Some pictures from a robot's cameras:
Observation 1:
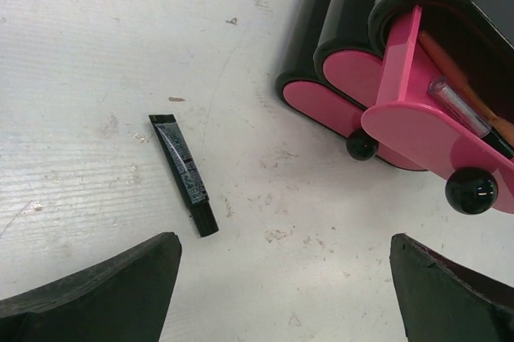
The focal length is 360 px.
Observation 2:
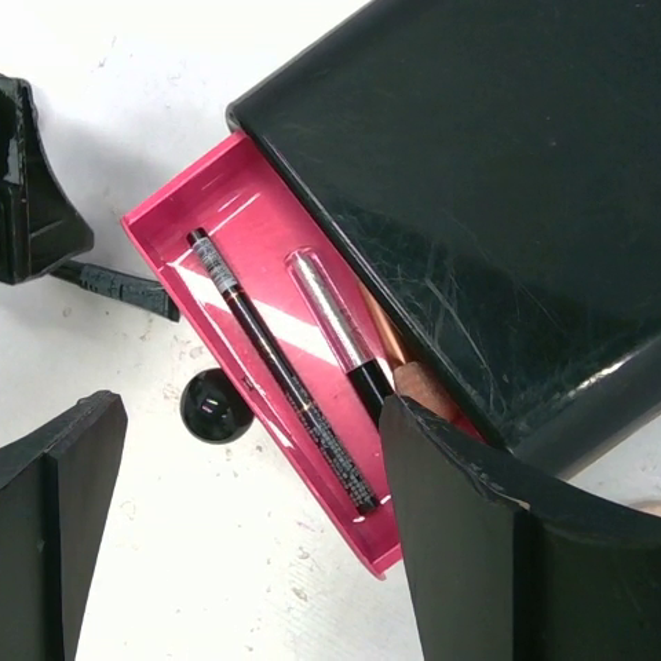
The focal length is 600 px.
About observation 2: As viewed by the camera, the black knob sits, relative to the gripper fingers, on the left.
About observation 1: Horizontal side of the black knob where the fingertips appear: left
